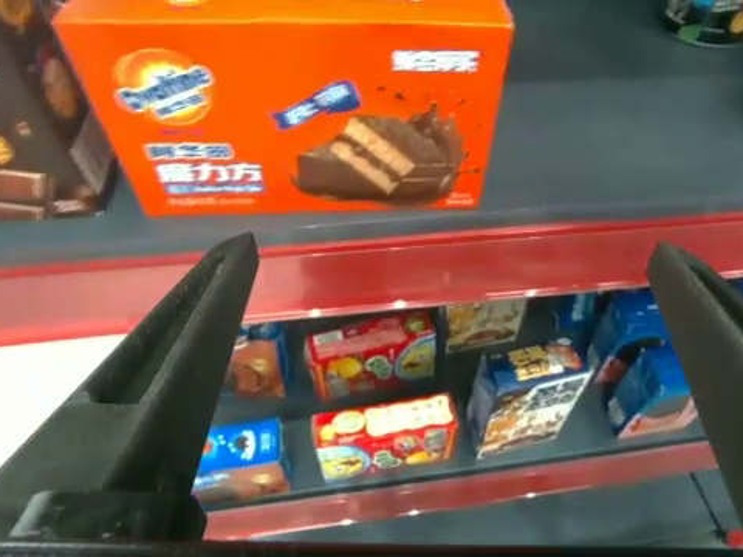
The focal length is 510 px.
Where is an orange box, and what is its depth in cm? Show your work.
Location: (280, 101)
Endpoints: (95, 108), (497, 108)
Size in the image = 497 − 95 = 402 px
Real size ≈ 15.8 cm
Depth = focal length × real size / size in the image = 510 × 15.8 / 402 = 20.0 cm
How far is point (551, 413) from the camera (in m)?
0.508
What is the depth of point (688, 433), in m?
0.599
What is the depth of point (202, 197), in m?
0.231
